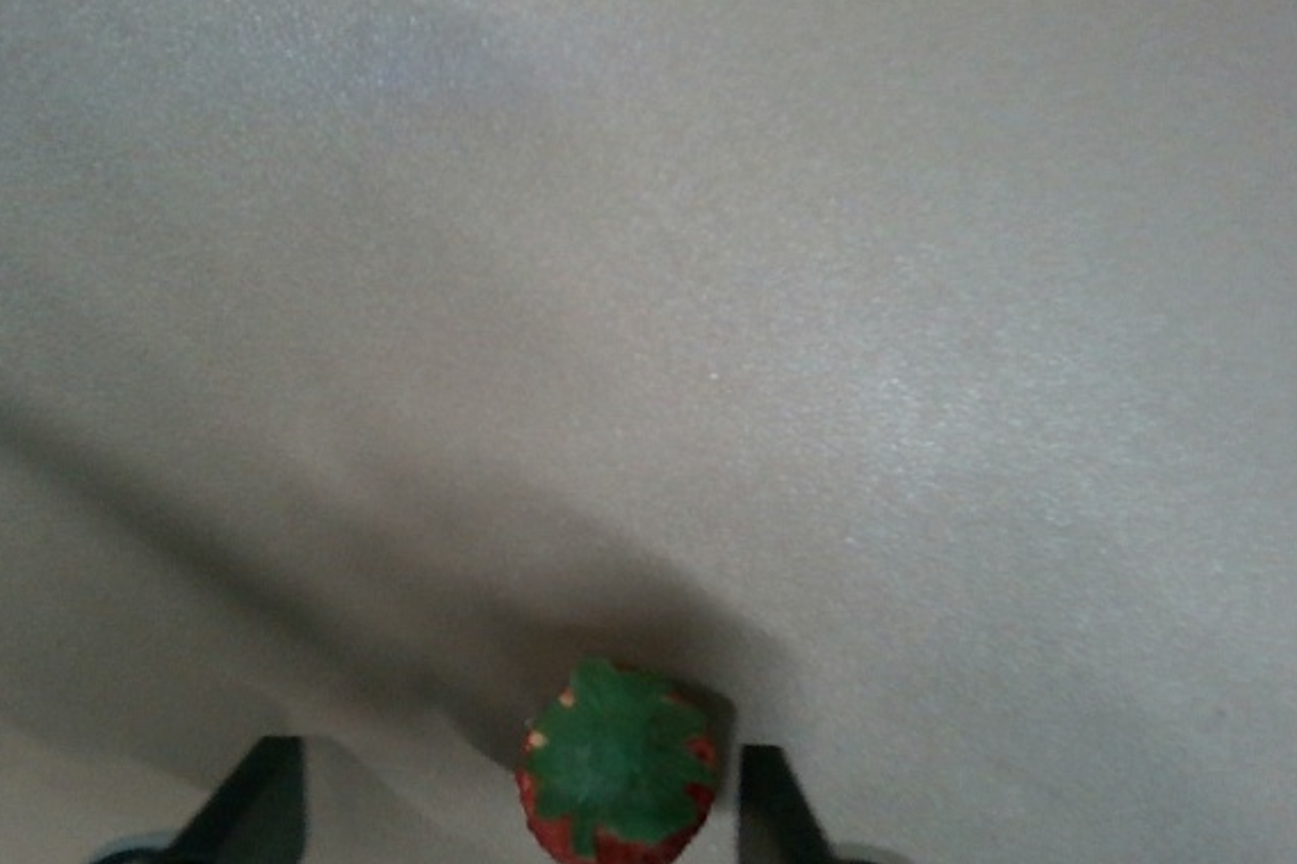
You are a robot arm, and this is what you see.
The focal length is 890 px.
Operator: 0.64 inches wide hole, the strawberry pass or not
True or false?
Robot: false
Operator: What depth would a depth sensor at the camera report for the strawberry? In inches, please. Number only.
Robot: 5.3
